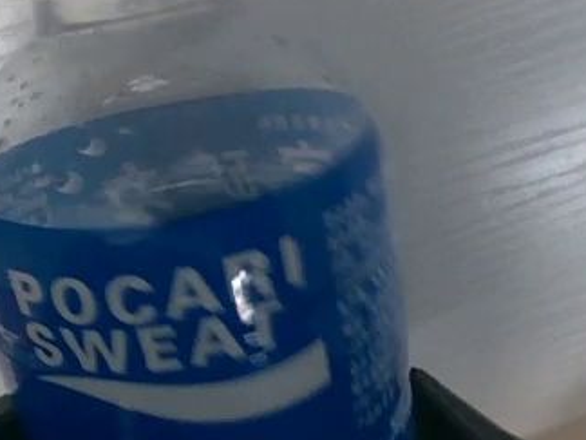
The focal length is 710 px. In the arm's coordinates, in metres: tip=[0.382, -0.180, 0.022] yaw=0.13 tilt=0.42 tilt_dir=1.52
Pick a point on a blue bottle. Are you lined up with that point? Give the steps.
Blue bottle: pixel (183, 368)
Going straight down, the gripper lands at: (235, 381)
Gap right in the image ≈ -0.008 m
Gap up in the image ≈ 0.034 m
Image right, in the arm's axes = (cos(yaw), sin(yaw)) = (cos(0.13), sin(0.13)) = (0.992, 0.130)
Image up, in the arm's axes = (-sin(yaw), cos(yaw)) = (-0.130, 0.992)
Move = gap right × image right + gap up × image up = -0.008 × (0.992, 0.130) + 0.034 × (-0.130, 0.992) = (-0.012, 0.033) m
Goal = tip + move = (0.382, -0.180) + (-0.012, 0.033) = (0.370, -0.147) m
Distance to move = √((-0.012)² + 0.033²) = 0.035 m
Lined up (within 0.02 m)? 0.035 ≥ 0.02, so no
